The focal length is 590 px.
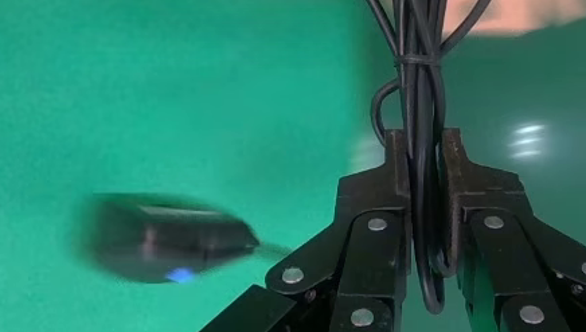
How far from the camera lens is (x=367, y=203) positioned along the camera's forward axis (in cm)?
12.3

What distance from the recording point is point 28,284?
0.34 m

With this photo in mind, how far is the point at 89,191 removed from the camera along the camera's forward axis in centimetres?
35.1

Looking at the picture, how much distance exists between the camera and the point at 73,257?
0.35 m

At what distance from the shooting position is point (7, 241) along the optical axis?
0.34 m

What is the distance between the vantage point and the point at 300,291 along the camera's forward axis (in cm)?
9.9

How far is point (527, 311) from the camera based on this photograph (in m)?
0.09

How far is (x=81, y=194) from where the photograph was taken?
34.9 cm

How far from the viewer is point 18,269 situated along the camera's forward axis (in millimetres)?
338
